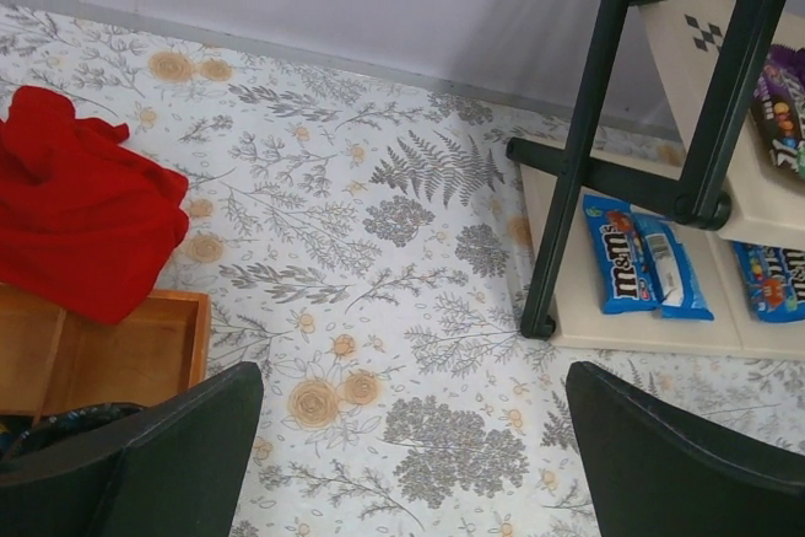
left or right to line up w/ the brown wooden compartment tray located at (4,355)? Left
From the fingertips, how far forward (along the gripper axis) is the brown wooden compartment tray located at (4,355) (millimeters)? 121 millimeters
